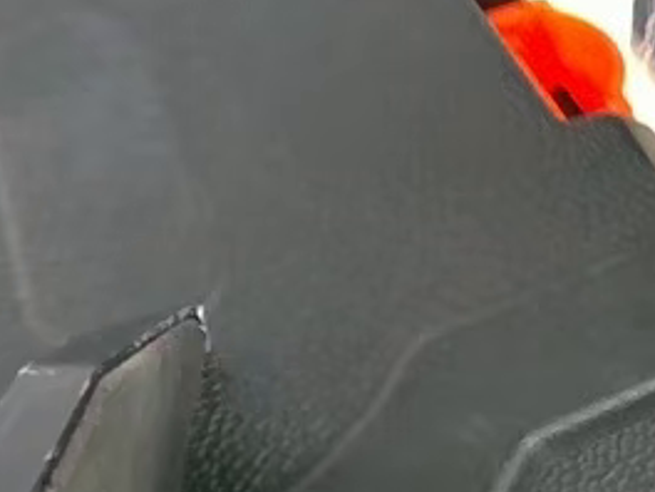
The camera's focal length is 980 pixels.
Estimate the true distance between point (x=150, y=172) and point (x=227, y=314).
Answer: 2.3 centimetres.
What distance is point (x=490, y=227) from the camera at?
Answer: 11.1 centimetres.
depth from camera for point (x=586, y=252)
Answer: 10.8 centimetres.
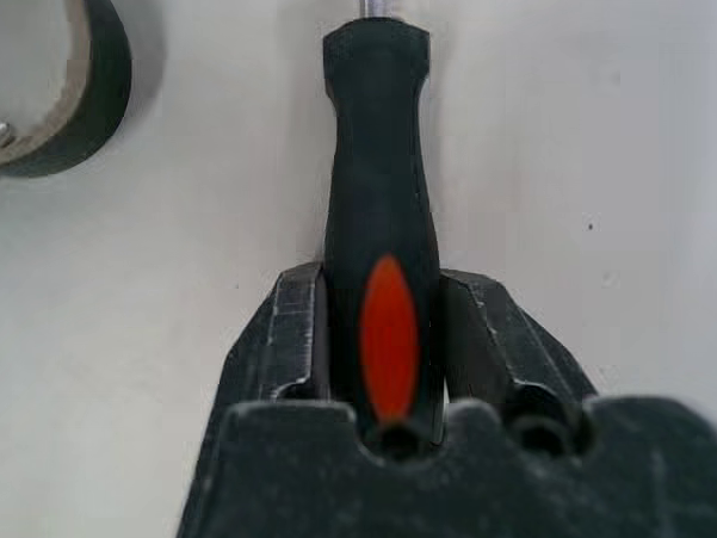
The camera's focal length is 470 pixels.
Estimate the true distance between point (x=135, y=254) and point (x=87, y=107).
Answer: 3.2 centimetres.
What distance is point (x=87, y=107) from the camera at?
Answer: 9.0 centimetres.
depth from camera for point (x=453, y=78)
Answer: 10.3 centimetres.
